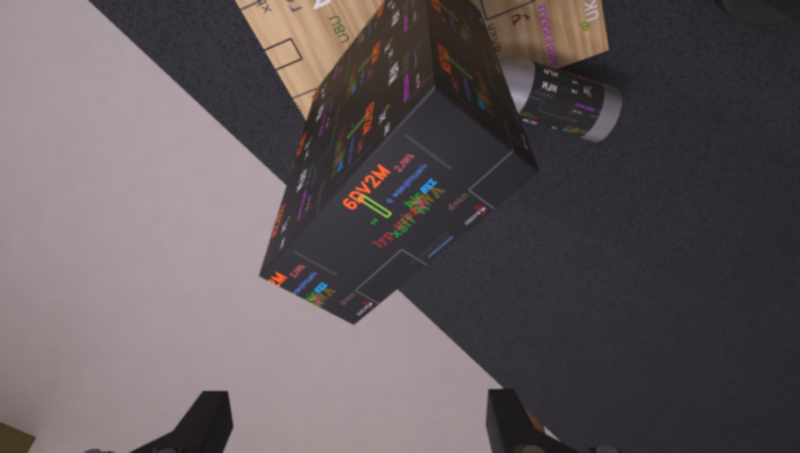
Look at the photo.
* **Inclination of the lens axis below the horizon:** 50 degrees
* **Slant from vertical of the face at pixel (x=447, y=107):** 89 degrees
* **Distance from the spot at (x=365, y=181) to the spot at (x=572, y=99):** 9.0 in
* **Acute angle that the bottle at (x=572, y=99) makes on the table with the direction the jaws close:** 17 degrees
